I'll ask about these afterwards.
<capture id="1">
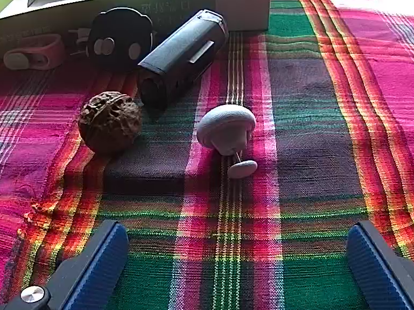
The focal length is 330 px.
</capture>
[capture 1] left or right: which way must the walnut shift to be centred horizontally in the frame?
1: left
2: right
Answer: 2
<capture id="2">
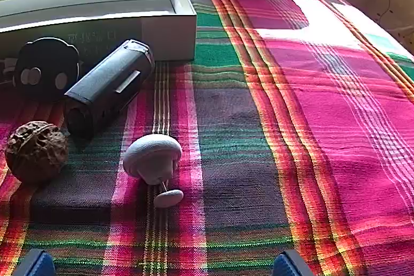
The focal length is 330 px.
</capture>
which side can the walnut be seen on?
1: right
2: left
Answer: 2
